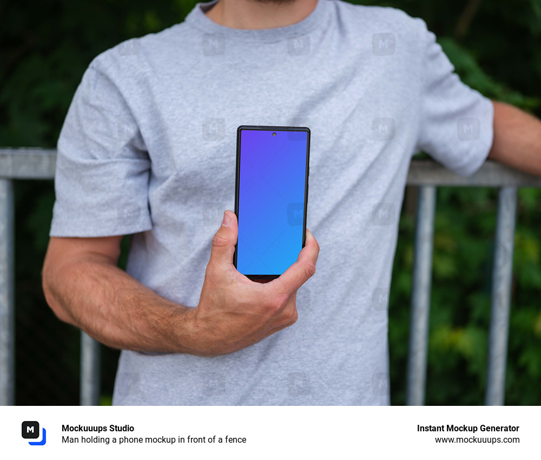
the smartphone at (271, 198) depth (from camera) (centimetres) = 87
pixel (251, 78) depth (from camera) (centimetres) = 95
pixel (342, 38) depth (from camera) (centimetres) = 100
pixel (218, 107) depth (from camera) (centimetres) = 94
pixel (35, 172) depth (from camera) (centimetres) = 104
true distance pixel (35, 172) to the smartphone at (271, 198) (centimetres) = 35
